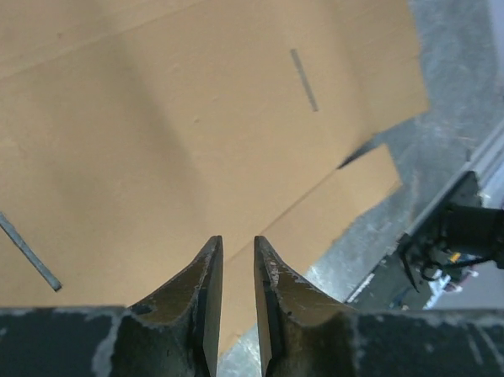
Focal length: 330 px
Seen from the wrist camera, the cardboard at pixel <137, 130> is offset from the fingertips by 65 mm left.
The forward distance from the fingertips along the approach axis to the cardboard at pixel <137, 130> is 98 mm.
